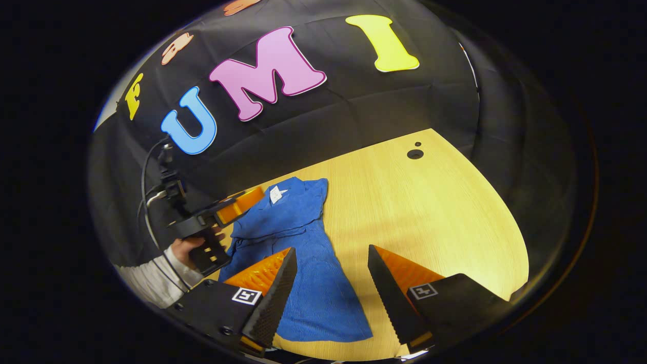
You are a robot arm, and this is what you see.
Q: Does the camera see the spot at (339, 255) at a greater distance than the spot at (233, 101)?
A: no
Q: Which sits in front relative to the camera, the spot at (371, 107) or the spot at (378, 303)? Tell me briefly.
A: The spot at (378, 303), by the look of it.
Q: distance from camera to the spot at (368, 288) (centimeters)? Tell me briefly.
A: 22.4 centimetres from the camera.
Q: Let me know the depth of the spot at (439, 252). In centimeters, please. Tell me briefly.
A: Approximately 21.4 centimetres.
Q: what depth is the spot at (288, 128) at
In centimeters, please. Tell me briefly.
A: The spot at (288, 128) sits about 56.7 centimetres away.
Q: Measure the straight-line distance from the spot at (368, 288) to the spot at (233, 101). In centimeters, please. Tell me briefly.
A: Straight line: 72.7 centimetres.
